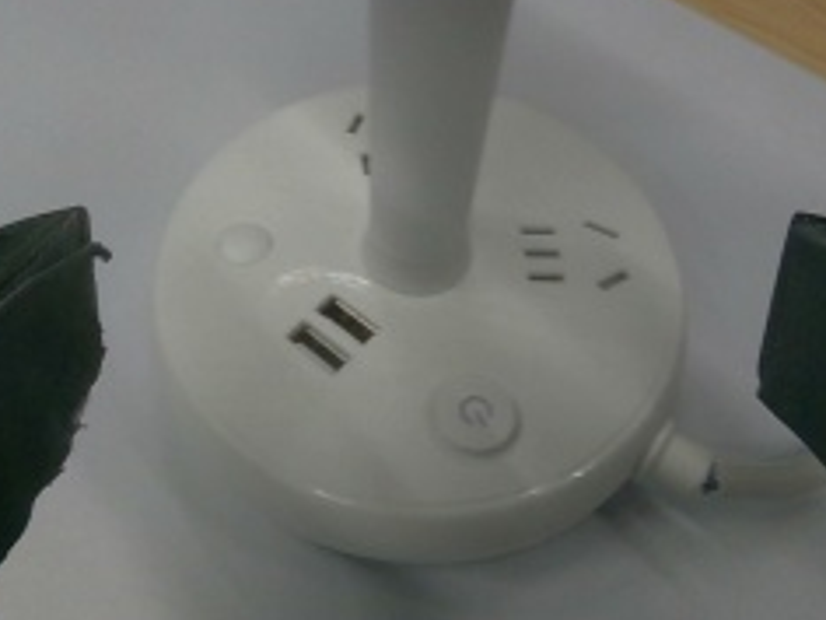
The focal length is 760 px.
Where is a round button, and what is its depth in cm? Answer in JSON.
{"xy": [474, 411], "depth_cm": 14.3}
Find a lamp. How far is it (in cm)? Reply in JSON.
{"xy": [421, 299], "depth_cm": 15.9}
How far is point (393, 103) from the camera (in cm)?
12.7
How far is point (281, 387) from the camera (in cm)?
14.7
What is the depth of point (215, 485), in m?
0.165
